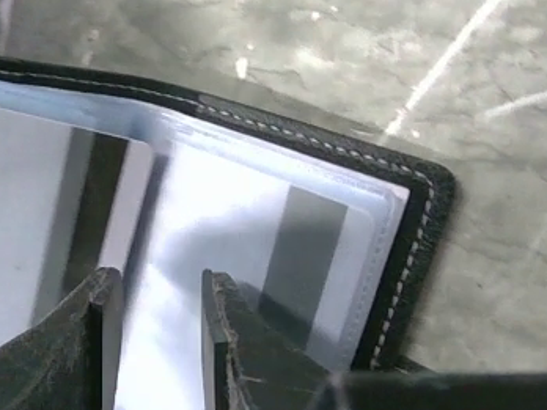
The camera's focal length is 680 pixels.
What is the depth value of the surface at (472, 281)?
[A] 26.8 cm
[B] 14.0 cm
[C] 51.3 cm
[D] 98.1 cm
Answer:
B
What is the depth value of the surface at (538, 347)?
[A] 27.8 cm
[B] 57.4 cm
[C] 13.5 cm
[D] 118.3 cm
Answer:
C
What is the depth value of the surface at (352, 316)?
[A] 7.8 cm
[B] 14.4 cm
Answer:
B
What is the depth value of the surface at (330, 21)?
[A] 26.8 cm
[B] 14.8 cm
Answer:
B
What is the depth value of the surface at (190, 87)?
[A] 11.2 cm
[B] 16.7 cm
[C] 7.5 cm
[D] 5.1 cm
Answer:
B
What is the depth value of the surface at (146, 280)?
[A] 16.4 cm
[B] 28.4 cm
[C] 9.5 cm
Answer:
A
